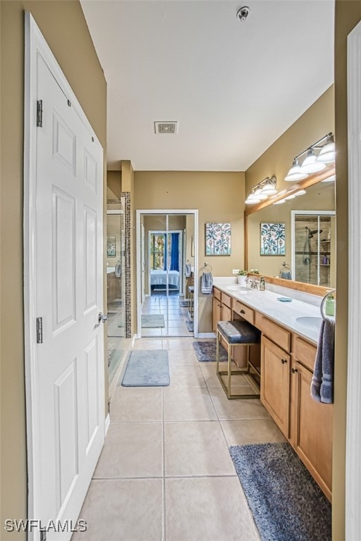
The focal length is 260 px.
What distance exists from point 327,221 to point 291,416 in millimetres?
1551

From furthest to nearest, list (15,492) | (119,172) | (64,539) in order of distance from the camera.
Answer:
(119,172)
(64,539)
(15,492)

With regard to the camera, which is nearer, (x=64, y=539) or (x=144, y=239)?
(x=64, y=539)

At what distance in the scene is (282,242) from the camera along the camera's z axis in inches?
120

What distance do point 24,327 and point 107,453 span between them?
1.35m

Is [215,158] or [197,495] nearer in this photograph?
[197,495]

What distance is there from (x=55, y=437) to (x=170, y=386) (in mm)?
1714

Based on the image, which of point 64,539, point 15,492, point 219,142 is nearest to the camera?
point 15,492

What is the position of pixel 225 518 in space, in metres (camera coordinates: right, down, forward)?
(0.22, 1.24, 1.30)

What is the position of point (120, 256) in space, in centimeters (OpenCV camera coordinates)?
(-83, -19, 357)

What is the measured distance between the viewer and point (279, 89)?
84.7 inches

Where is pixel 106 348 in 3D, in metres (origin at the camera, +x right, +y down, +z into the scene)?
(-0.57, 0.60, 2.00)

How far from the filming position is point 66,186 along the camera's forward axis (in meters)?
1.16

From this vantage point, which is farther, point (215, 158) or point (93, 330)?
point (215, 158)

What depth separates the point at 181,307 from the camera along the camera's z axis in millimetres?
4719

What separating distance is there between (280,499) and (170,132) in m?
3.19

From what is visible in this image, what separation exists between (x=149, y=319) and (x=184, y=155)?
2.71 meters

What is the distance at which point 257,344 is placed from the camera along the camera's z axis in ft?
8.11

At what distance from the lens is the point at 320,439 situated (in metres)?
1.37

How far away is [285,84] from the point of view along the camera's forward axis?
209cm

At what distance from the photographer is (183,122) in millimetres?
2674

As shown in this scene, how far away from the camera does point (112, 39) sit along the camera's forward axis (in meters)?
1.66

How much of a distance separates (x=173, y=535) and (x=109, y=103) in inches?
119
